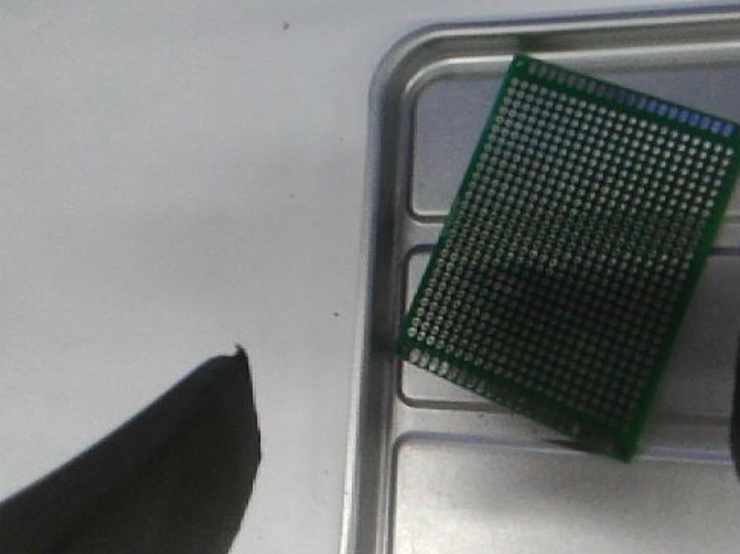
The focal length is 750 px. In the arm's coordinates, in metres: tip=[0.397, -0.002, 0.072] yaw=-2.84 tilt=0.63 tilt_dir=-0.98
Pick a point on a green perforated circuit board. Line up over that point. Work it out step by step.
Green perforated circuit board: pixel (576, 254)
Going straight down, the gripper lands at: (549, 395)
Error right in the image ~ 0.008 m
Error up in the image ~ 0.032 m
Image right, in the arm's axes = (cos(yaw), sin(yaw)) = (cos(-2.84), sin(-2.84)) = (-0.955, -0.297)
Image up, in the arm's axes = (-sin(yaw), cos(yaw)) = (0.297, -0.955)
Move = error right * image right + error up * image up = 0.008 * (-0.955, -0.297) + 0.032 * (0.297, -0.955) = (0.002, -0.033) m
Target = tip + move = (0.397, -0.002) + (0.002, -0.033) = (0.399, -0.035) m
Distance to move = sqrt(0.002**2 + (-0.033)**2) = 0.033 m
Lined up to begin with (within 0.02 m)? 0.033 >= 0.02, so no
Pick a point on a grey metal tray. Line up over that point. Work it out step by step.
Grey metal tray: pixel (375, 353)
Going straight down, the gripper lands at: (549, 395)
Error right in the image ~ -0.042 m
Error up in the image ~ 0.011 m
Image right, in the arm's axes = (cos(yaw), sin(yaw)) = (cos(-2.84), sin(-2.84)) = (-0.955, -0.297)
Image up, in the arm's axes = (-sin(yaw), cos(yaw)) = (0.297, -0.955)
Move = error right * image right + error up * image up = -0.042 * (-0.955, -0.297) + 0.011 * (0.297, -0.955) = (0.043, 0.002) m
Target = tip + move = (0.397, -0.002) + (0.043, 0.002) = (0.440, 0.000) m
Distance to move = sqrt(0.043**2 + 0.002**2) = 0.043 m
Lined up to begin with (within 0.02 m)? 0.043 >= 0.02, so no
